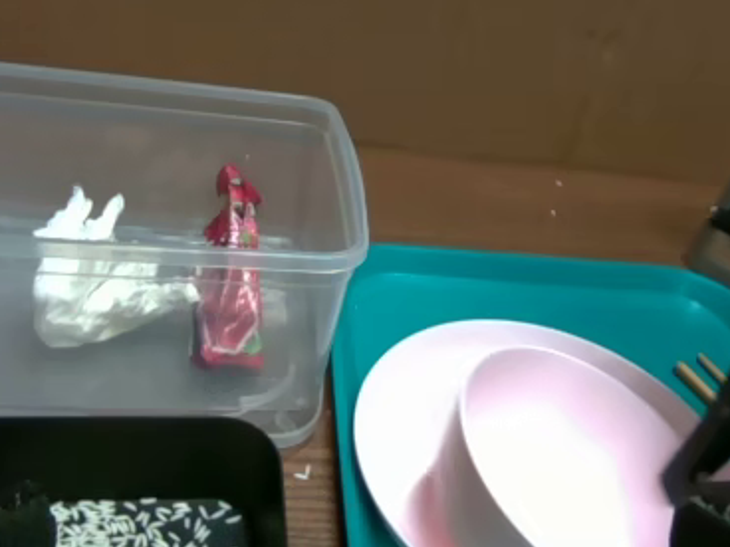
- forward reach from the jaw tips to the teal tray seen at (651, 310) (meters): 0.328
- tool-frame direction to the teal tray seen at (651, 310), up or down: down
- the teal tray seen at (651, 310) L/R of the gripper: right
